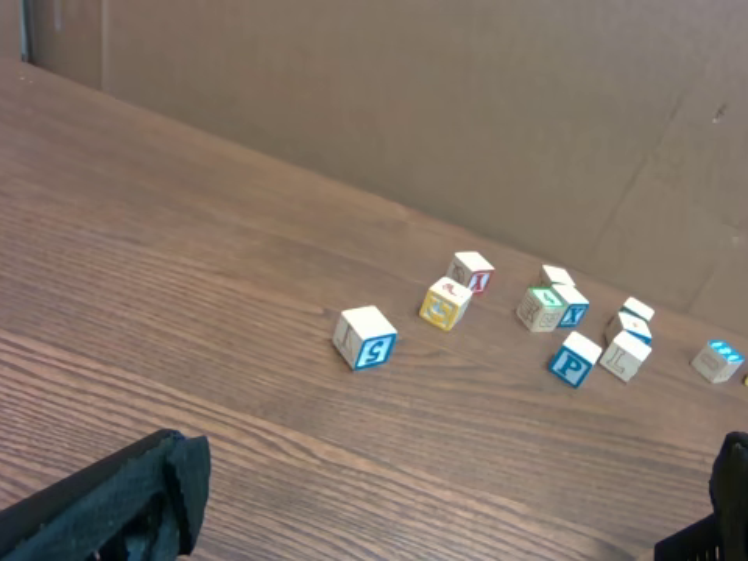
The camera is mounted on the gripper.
> How far am I from the pale wooden cube seen at (365, 337), measured at the fingertips (inches)?
9.8 in
